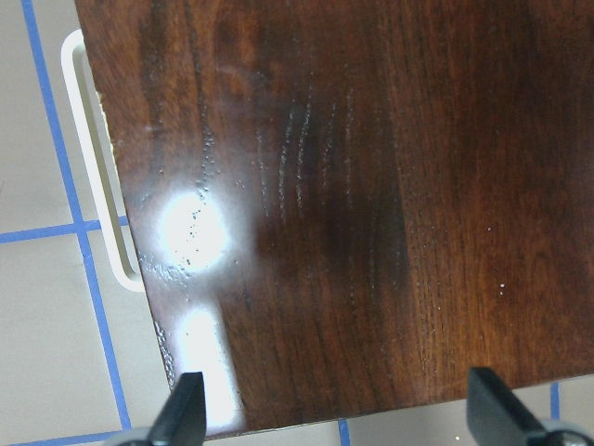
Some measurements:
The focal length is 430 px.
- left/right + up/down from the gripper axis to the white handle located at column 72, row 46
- Move the gripper 5.9 in to the left and 6.0 in up.
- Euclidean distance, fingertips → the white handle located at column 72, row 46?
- 9.6 in, roughly.
